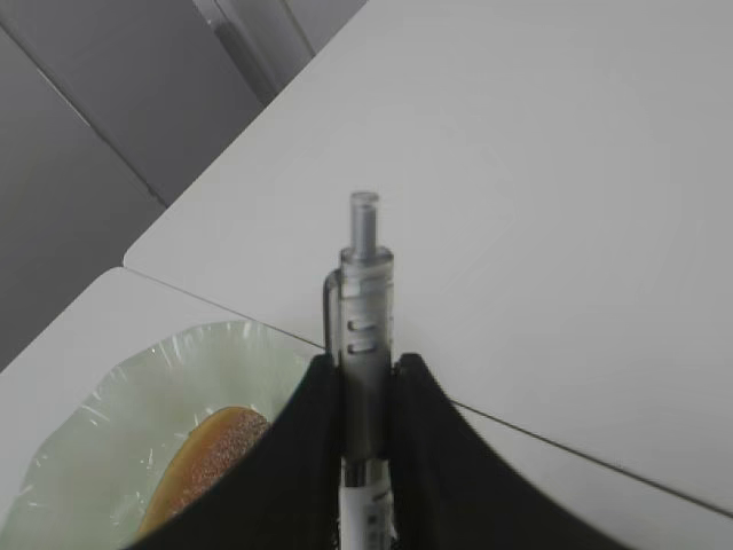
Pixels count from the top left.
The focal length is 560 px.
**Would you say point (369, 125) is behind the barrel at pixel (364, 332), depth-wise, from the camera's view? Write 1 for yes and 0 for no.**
1

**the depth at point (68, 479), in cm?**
37.8 centimetres

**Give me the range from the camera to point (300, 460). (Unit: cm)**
7.8 centimetres

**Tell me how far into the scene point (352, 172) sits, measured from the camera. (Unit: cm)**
57.4 centimetres

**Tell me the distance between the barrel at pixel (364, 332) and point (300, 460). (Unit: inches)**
1.3 inches

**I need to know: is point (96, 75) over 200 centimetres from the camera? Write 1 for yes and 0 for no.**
0

